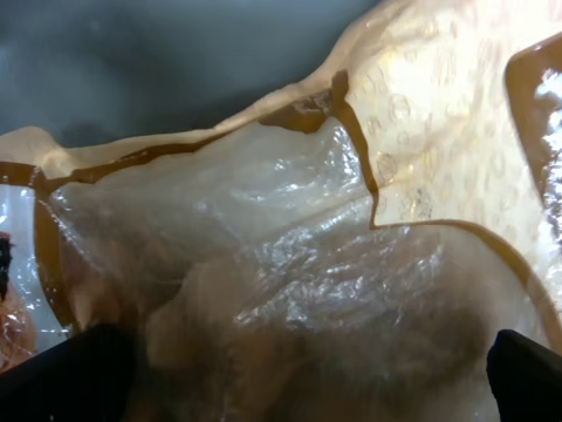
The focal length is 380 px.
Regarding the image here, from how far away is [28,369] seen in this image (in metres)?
0.072

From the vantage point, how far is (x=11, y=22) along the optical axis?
0.110m

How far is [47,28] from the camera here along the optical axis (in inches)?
4.41

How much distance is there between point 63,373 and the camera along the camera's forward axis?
77 mm

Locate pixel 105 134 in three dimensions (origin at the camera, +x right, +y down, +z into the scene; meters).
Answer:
(-0.051, -0.022, 0.114)

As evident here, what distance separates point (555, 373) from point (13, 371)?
0.330 feet

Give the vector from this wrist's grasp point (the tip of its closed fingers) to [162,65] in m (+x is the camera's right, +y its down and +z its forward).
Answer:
(-0.040, -0.077, 0.019)

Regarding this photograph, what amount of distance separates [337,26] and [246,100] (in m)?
0.036

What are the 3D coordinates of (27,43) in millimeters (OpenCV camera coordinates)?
(-72, -47, 112)

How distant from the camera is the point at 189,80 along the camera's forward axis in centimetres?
11.5

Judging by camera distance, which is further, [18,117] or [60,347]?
[18,117]

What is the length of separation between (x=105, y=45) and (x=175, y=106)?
0.087 ft

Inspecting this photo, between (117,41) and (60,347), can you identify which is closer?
(60,347)

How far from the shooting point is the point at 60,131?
113 mm

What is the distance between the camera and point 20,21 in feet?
0.361

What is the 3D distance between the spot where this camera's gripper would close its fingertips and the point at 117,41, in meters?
0.101

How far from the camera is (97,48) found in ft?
0.373

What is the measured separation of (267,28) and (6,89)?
77 mm

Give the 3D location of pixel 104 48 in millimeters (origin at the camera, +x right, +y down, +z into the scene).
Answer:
(-51, -47, 114)

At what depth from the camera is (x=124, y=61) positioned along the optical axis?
114 millimetres

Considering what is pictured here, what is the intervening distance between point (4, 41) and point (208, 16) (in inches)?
2.24

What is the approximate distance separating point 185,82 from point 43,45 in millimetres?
41

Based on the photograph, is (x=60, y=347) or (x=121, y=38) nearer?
(x=60, y=347)
